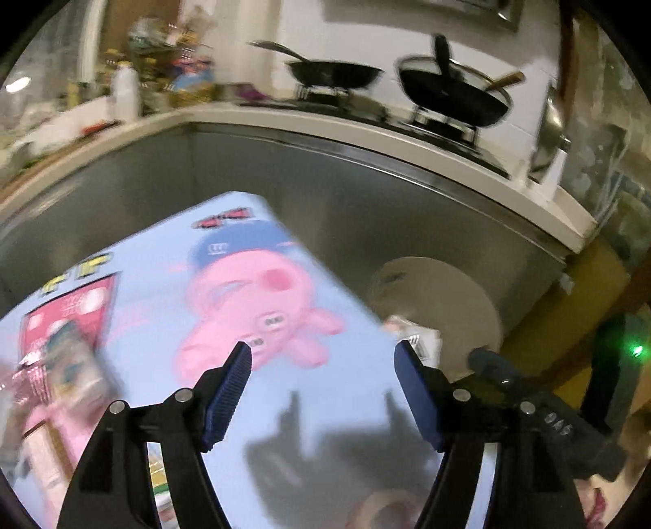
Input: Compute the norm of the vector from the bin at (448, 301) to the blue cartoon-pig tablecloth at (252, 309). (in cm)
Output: 33.9
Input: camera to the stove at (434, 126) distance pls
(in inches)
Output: 21.4
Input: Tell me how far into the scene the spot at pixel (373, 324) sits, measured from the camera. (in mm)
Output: 254
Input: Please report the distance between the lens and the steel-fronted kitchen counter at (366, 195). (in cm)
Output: 53.6
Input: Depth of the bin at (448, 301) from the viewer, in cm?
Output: 40.8
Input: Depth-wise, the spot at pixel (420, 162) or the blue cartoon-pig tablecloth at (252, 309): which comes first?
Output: blue cartoon-pig tablecloth at (252, 309)
